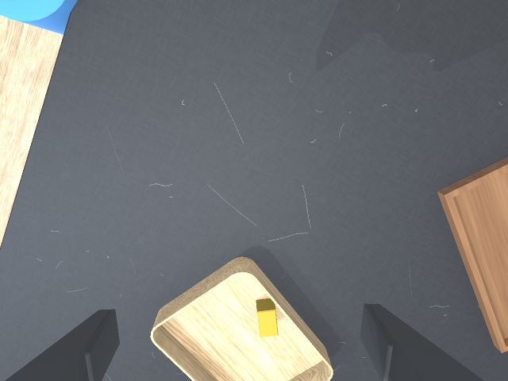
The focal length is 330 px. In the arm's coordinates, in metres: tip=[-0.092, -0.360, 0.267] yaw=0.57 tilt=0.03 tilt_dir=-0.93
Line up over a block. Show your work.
Block: at (267, 317)
Going straight down, the gripper lands at: (240, 176)
Error right in the picture ~ 0.028 m
Error up in the picture ~ -0.155 m
Picture right, in the arm's axes = (cos(yaw), sin(yaw)) = (cos(0.57), sin(0.57)) = (0.842, 0.540)
Picture up, in the arm's axes = (-sin(yaw), cos(yaw)) = (-0.540, 0.842)
Move = error right * picture right + error up * picture up = 0.028 * (0.842, 0.540) + (-0.155) * (-0.540, 0.842) = (0.107, -0.115) m
New position = tip + move = (-0.092, -0.360) + (0.107, -0.115) = (0.015, -0.475) m
Distance to move = sqrt(0.107**2 + (-0.115)**2) = 0.157 m
Lined up before the move (within 0.02 m)? 0.157 >= 0.02, so no
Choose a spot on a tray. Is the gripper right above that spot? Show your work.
Tray: at (232, 331)
Going straight down, the gripper lands at: (240, 176)
Error right in the picture ~ -0.011 m
Error up in the picture ~ -0.191 m
Picture right, in the arm's axes = (cos(yaw), sin(yaw)) = (cos(0.57), sin(0.57)) = (0.842, 0.540)
Picture up, in the arm's axes = (-sin(yaw), cos(yaw)) = (-0.540, 0.842)
Move = error right * picture right + error up * picture up = -0.011 * (0.842, 0.540) + (-0.191) * (-0.540, 0.842) = (0.094, -0.167) m
New position = tip + move = (-0.092, -0.360) + (0.094, -0.167) = (0.002, -0.527) m
Distance to move = sqrt(0.094**2 + (-0.167)**2) = 0.192 m
Lined up (within 0.02 m)? 0.192 >= 0.02, so no
